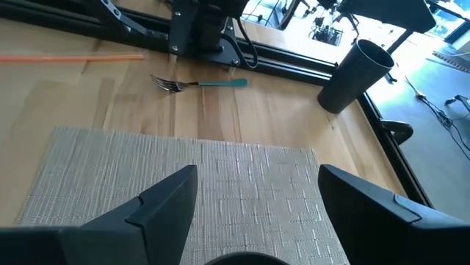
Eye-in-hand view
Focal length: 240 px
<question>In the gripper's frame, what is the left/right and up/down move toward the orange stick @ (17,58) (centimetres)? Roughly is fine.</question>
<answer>Shift 30 cm to the left and 4 cm up.</answer>
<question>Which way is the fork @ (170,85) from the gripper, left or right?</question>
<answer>Hmm, left.</answer>
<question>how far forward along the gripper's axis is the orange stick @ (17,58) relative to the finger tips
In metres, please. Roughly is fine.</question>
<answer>Looks like 0.23 m.</answer>
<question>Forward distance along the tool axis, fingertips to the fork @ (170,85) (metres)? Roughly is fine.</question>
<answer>0.28 m forward.</answer>
